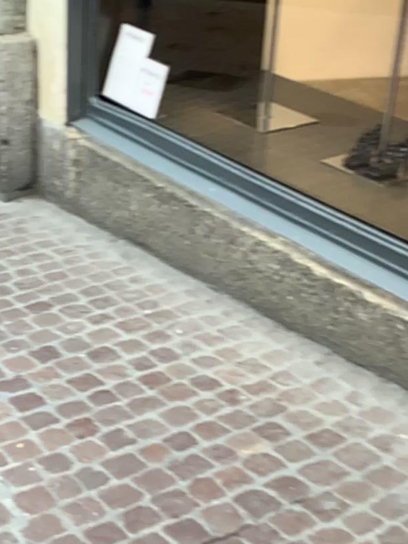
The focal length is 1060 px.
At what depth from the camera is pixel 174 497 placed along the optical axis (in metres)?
2.65

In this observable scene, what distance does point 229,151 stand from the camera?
4.04 meters

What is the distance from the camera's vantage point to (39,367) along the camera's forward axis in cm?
325

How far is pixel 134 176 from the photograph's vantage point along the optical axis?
4.02 m

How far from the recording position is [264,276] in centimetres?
353

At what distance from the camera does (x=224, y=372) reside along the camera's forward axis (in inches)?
127

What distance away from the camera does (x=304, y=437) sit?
290 centimetres

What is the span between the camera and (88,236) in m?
4.23

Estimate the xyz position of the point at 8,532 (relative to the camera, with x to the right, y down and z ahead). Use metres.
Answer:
(-0.46, 0.62, 2.50)

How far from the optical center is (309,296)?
3364 mm
